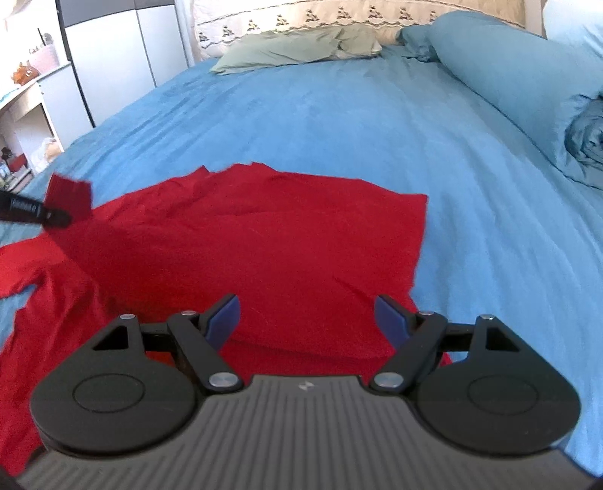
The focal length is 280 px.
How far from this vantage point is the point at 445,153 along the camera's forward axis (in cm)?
29.4

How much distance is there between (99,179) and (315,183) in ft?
1.266

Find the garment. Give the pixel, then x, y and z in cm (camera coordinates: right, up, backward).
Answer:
[263,245], at (-3.0, -0.5, -20.0)

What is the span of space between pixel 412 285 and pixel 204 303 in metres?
0.138

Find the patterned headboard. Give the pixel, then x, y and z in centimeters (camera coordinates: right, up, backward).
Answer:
(301, 14), at (-2.1, 107.5, -103.7)

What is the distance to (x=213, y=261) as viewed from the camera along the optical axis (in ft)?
0.624

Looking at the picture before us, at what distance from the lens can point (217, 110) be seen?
0.527 metres

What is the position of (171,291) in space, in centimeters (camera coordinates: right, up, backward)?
(-9.2, -3.6, -17.3)

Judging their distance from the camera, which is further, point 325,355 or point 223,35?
point 223,35

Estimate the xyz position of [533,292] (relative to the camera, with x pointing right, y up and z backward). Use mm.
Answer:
(165, -39, -151)

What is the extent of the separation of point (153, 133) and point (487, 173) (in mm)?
594

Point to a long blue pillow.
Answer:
[528,68]

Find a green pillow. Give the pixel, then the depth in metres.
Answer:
[286, 47], 0.864 metres

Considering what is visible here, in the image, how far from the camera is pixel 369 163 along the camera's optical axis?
0.298m

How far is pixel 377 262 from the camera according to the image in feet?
0.620

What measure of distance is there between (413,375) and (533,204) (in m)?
0.264

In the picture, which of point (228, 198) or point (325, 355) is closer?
point (325, 355)

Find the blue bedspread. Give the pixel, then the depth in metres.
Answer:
[339, 124], 0.383 metres

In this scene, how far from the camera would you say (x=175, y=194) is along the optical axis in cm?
29.9

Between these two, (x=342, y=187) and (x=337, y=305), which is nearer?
(x=337, y=305)

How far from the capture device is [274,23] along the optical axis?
1.087 meters

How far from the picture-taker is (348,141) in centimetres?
34.1
